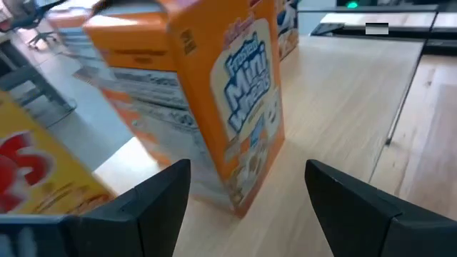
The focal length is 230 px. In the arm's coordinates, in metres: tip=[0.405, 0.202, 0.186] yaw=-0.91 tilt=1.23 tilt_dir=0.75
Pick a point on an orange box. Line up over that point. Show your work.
Orange box: at (189, 50)
Where the gripper would land: (265, 218)
Gap right in the picture ≈ -0.008 m
Gap up in the picture ≈ 0.003 m
Picture right, in the arm's axes = (cos(yaw), sin(yaw)) = (cos(-0.91), sin(-0.91)) = (0.614, -0.790)
Picture up, in the arm's axes = (-sin(yaw), cos(yaw)) = (0.790, 0.614)
Move = gap right × picture right + gap up × picture up = -0.008 × (0.614, -0.790) + 0.003 × (0.790, 0.614) = (-0.003, 0.008) m
Goal = tip + move = (0.405, 0.202) + (-0.003, 0.008) = (0.402, 0.210) m
Distance to move = √((-0.003)² + 0.008²) = 0.009 m
Lined up before the move (within 0.02 m)? 0.009 < 0.02, so yes
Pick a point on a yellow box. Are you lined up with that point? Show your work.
Yellow box: at (48, 185)
Where the gripper would land: (265, 218)
Gap right in the picture ≈ -0.102 m
Gap up in the picture ≈ -0.001 m
Picture right, in the arm's axes = (cos(yaw), sin(yaw)) = (cos(-0.91), sin(-0.91)) = (0.614, -0.790)
Picture up, in the arm's axes = (-sin(yaw), cos(yaw)) = (0.790, 0.614)
Move = gap right × picture right + gap up × picture up = -0.102 × (0.614, -0.790) + (-0.001) × (0.790, 0.614) = (-0.063, 0.080) m
Goal = tip + move = (0.405, 0.202) + (-0.063, 0.080) = (0.342, 0.282) m
Distance to move = √((-0.063)² + 0.080²) = 0.102 m
Lined up (within 0.02 m)? 0.102 ≥ 0.02, so no
